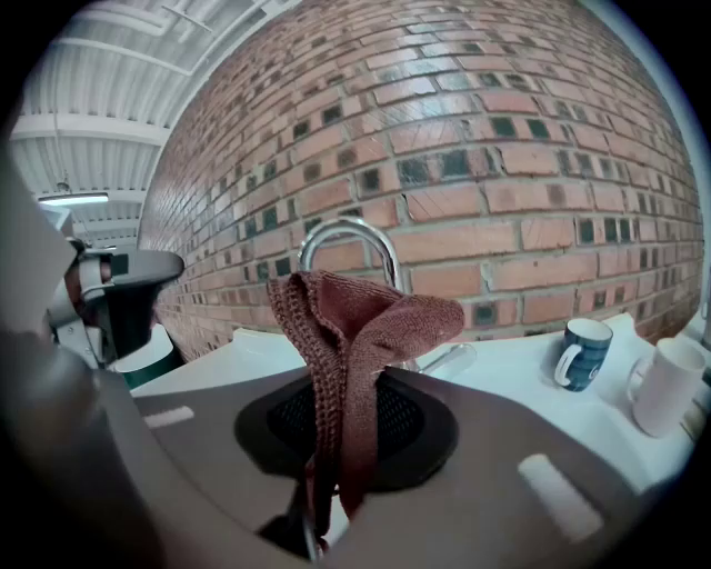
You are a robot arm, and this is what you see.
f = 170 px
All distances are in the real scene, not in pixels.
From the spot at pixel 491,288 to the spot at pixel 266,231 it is 46.7 centimeters.
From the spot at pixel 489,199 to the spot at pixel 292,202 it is 36.0 centimeters.
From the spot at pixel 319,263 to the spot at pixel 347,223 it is 14.5 centimeters.
